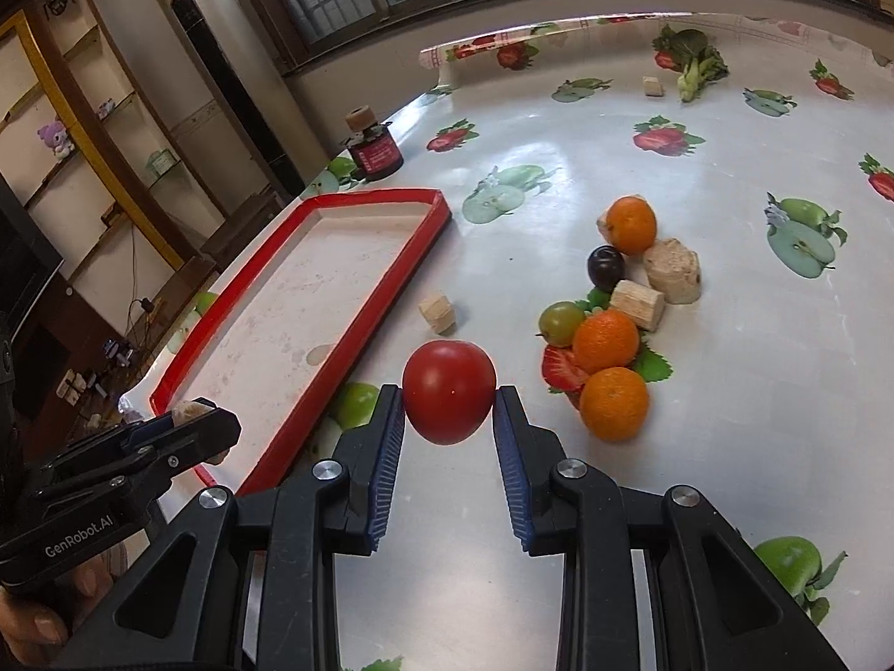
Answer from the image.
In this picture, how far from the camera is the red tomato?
11.3 cm
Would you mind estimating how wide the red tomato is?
2.8 cm
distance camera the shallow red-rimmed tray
35.2 cm
